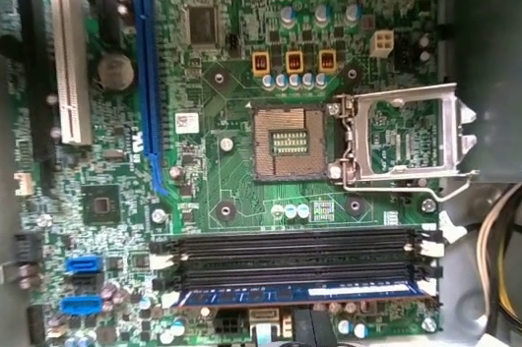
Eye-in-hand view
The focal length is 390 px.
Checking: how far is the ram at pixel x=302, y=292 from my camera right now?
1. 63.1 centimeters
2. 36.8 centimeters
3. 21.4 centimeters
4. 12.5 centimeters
3.
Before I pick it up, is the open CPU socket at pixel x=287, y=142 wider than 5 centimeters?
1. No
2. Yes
1.
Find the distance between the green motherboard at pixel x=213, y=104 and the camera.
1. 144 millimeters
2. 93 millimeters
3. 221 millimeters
3.
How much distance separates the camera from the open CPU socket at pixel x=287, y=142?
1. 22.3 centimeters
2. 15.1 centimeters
1.
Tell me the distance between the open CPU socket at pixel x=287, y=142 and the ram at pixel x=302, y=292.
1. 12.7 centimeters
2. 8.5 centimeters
2.
